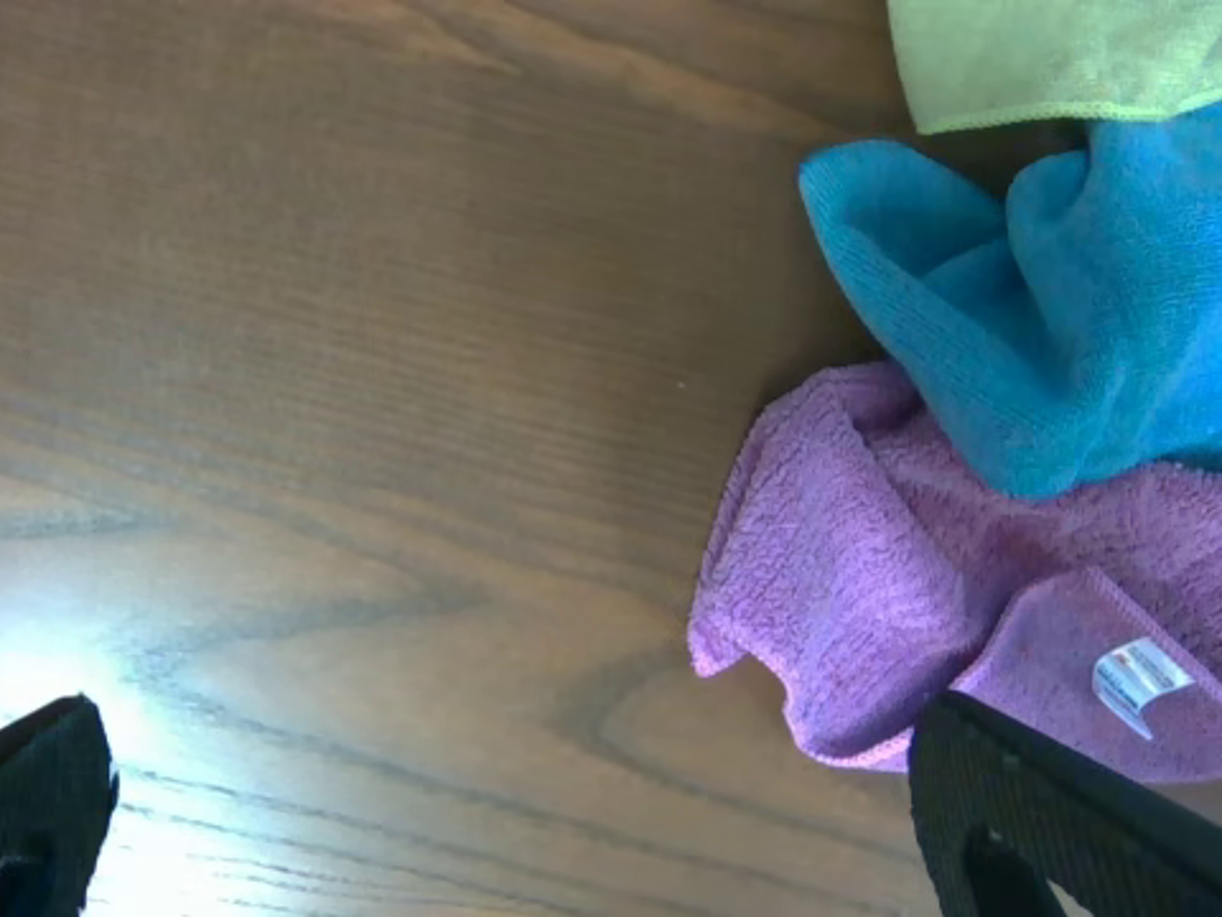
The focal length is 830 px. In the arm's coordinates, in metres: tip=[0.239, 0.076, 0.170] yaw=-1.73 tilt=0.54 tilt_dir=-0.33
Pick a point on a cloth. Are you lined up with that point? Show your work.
Cloth: pixel (1090, 314)
Where the gripper would land: (443, 612)
Offset right in the picture ≈ 0.181 m
Offset up in the picture ≈ 0.091 m
Picture right, in the arm's axes = (cos(yaw), sin(yaw)) = (cos(-1.73), sin(-1.73)) = (-0.159, -0.987)
Picture up, in the arm's axes = (-sin(yaw), cos(yaw)) = (0.987, -0.159)
Move = offset right · picture right + offset up · picture up = 0.181 · (-0.159, -0.987) + 0.091 · (0.987, -0.159) = (0.061, -0.193) m
Target = tip + move = (0.239, 0.076) + (0.061, -0.193) = (0.300, -0.117) m
Length of the move = √(0.061² + (-0.193)²) = 0.202 m
Lined up (within 0.02 m)? 0.202 ≥ 0.02, so no
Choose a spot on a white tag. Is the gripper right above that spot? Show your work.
White tag: pixel (1141, 676)
Where the gripper would land: (443, 612)
Offset right in the picture ≈ 0.236 m
Offset up in the picture ≈ -0.019 m
Picture right, in the arm's axes = (cos(yaw), sin(yaw)) = (cos(-1.73), sin(-1.73)) = (-0.159, -0.987)
Picture up, in the arm's axes = (-sin(yaw), cos(yaw)) = (0.987, -0.159)
Move = offset right · picture right + offset up · picture up = 0.236 · (-0.159, -0.987) + (-0.019) · (0.987, -0.159) = (-0.056, -0.230) m
Target = tip + move = (0.239, 0.076) + (-0.056, -0.230) = (0.183, -0.154) m
Length of the move = √((-0.056)² + (-0.230)²) = 0.237 m
Lined up (within 0.02 m)? 0.237 ≥ 0.02, so no
